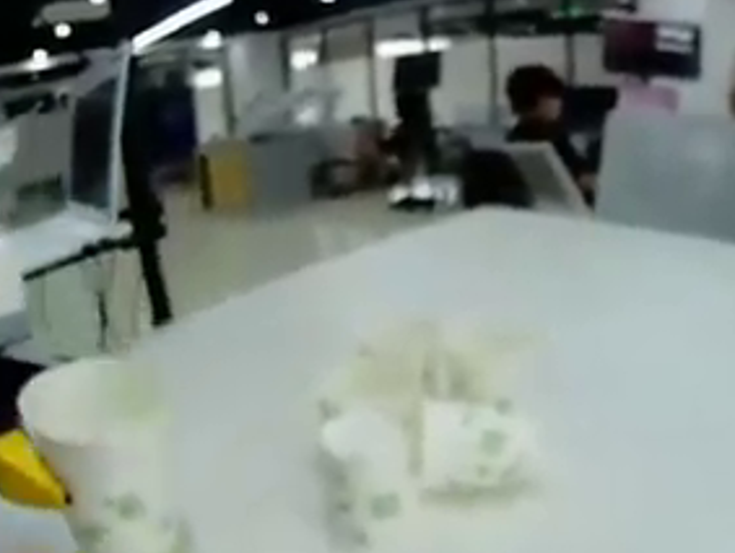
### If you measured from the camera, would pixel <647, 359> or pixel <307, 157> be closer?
pixel <647, 359>

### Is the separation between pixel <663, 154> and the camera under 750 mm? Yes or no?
No

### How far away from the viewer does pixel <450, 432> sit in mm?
352

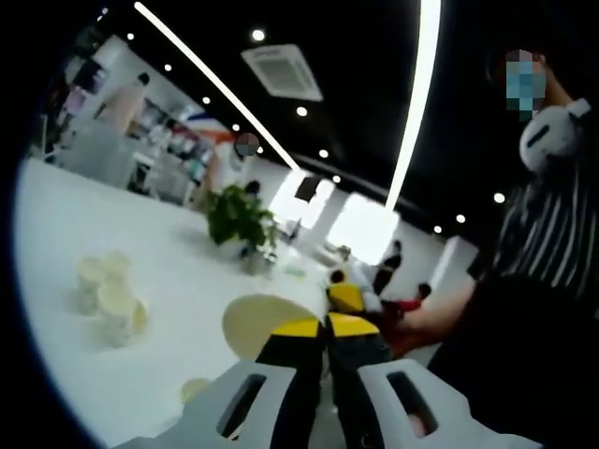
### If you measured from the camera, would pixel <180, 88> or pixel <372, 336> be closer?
pixel <372, 336>

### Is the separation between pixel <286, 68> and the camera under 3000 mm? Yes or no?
Yes

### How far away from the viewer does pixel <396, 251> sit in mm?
3346

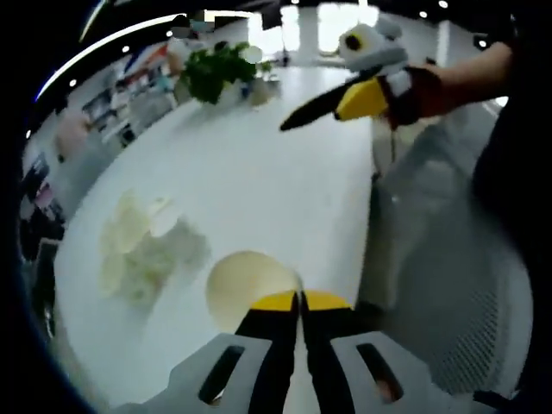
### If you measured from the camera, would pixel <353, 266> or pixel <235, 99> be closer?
pixel <353, 266>

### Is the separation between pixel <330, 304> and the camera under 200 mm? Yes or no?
Yes

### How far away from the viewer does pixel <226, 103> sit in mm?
621

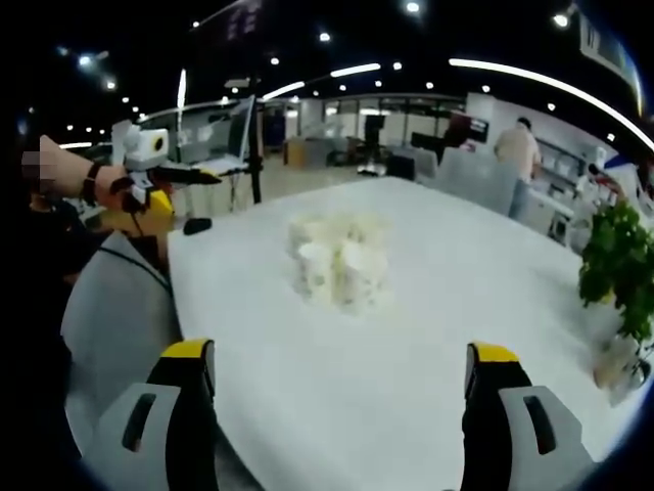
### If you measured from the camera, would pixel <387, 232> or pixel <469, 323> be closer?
pixel <469, 323>

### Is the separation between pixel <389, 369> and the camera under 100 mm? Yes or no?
No

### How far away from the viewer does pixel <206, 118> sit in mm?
4356

